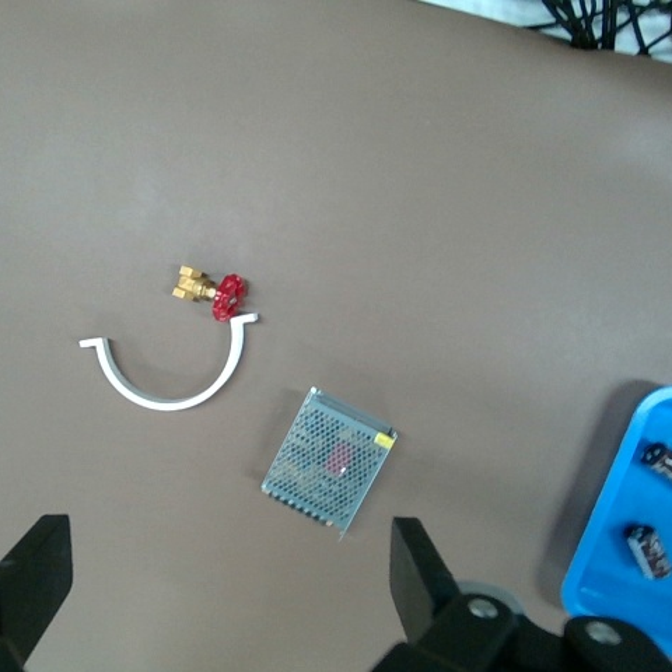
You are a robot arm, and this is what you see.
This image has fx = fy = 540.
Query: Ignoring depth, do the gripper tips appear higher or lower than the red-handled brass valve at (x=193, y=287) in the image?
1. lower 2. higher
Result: 1.
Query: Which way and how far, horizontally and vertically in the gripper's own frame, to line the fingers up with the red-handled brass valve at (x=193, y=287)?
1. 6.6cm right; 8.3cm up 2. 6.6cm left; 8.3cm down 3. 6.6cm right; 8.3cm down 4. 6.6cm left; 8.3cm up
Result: 4.
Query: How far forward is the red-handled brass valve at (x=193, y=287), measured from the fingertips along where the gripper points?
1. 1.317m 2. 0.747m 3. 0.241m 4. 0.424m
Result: 4.
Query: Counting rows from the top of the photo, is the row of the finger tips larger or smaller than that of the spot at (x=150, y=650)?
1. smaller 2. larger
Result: 1.
